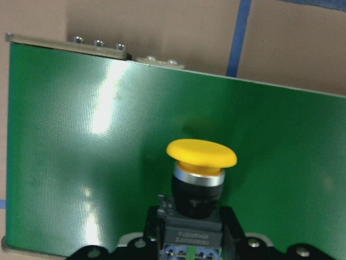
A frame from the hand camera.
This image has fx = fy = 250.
the yellow button at 201,154 up/down offset (gripper frame)	4.6 cm up
